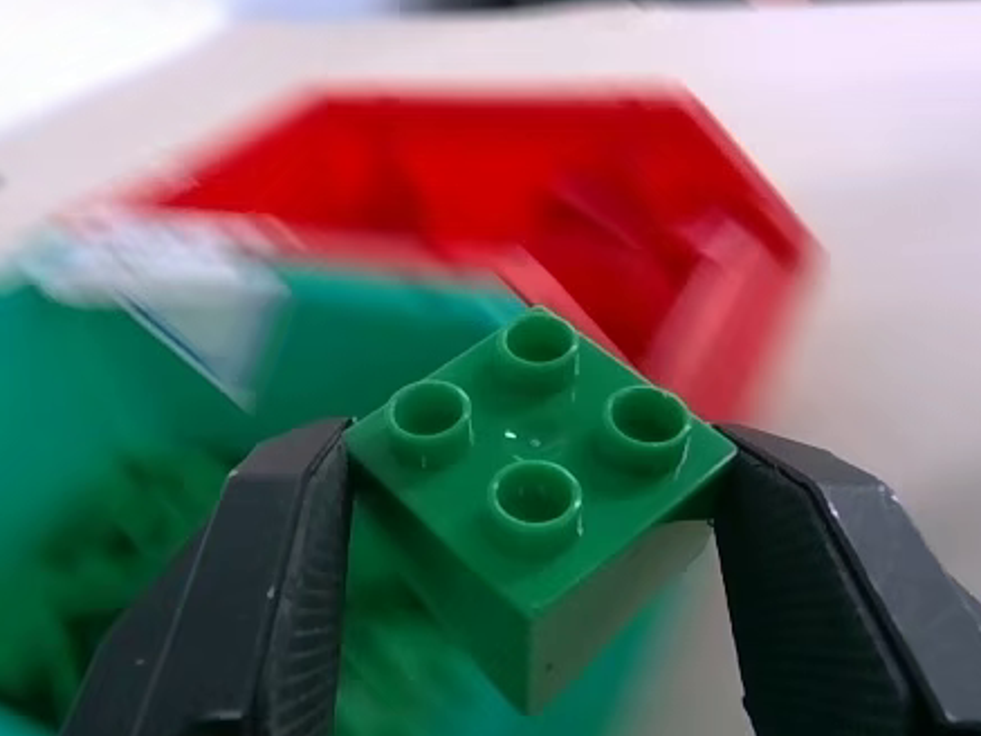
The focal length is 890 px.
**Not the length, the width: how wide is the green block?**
0.035 m

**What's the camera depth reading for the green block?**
0.090 m

